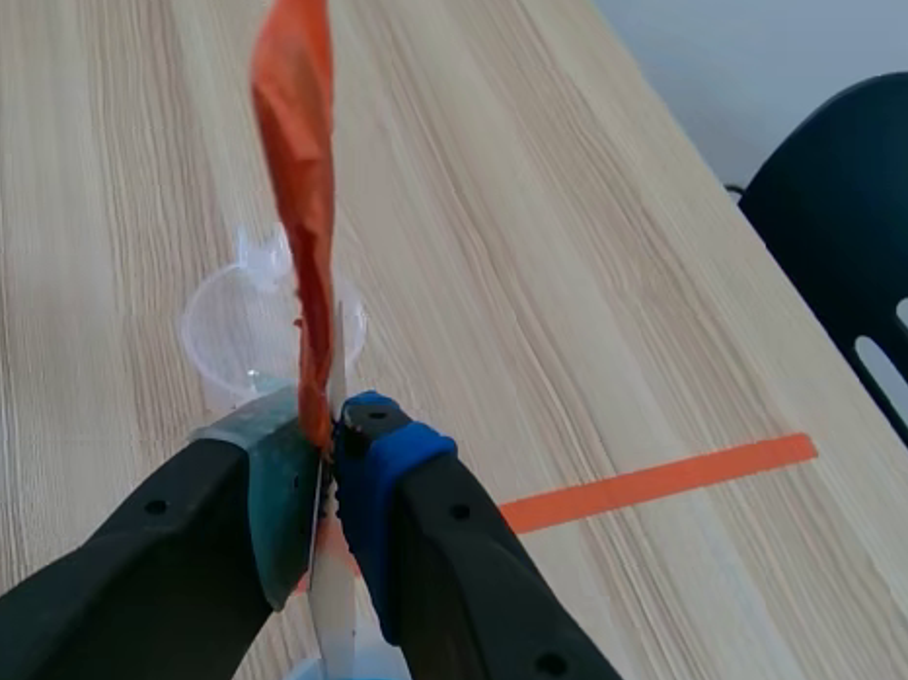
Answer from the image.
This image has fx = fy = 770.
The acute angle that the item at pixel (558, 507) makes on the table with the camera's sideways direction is 18 degrees.
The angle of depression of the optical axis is 54 degrees.
